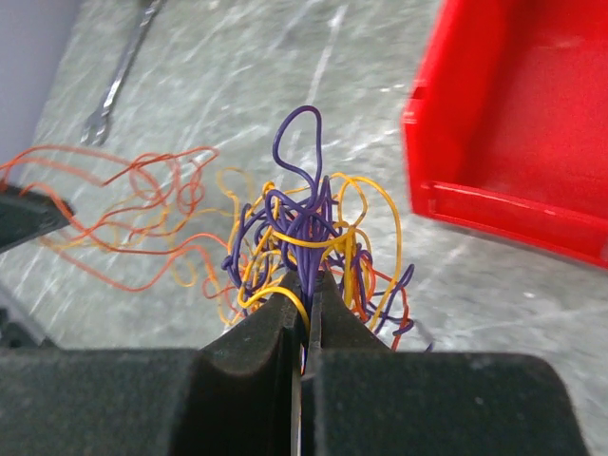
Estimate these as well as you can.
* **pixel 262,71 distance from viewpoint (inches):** 16
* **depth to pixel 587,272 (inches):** 9
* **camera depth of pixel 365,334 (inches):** 3
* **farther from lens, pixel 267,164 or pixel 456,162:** pixel 267,164
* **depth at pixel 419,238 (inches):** 11
